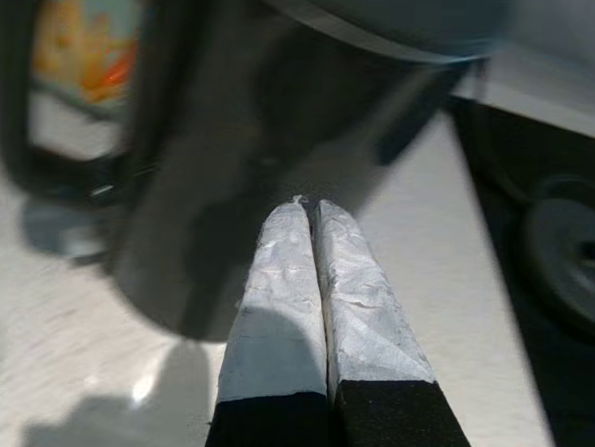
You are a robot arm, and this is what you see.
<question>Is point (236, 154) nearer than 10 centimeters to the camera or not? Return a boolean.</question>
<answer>false</answer>
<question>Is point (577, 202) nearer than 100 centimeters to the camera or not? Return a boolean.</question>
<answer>true</answer>
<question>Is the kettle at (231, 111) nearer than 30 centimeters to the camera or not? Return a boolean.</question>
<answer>true</answer>
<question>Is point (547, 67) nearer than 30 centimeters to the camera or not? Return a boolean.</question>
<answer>false</answer>
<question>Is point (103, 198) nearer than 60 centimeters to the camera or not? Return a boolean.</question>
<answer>true</answer>
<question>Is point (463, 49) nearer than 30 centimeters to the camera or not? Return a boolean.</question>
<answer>true</answer>
